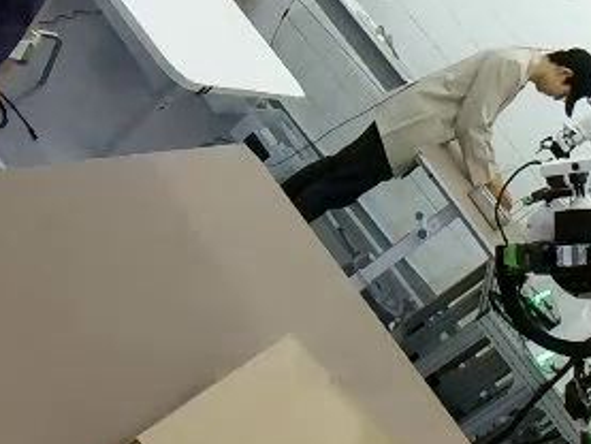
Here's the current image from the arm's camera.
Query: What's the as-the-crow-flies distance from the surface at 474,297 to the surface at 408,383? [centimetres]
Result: The Euclidean distance from the surface at 474,297 to the surface at 408,383 measures 188.3 centimetres.
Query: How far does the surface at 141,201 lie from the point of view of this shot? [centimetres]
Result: The range from the camera to the surface at 141,201 is 73.5 centimetres.
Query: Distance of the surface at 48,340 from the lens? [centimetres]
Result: The surface at 48,340 is at a depth of 50.6 centimetres.
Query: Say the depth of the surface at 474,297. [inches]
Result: The surface at 474,297 has a depth from the camera of 110.6 inches.
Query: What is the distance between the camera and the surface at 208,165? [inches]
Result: Along the camera's viewing axis, the surface at 208,165 is 36.3 inches out.
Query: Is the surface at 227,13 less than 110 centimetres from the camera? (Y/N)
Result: N
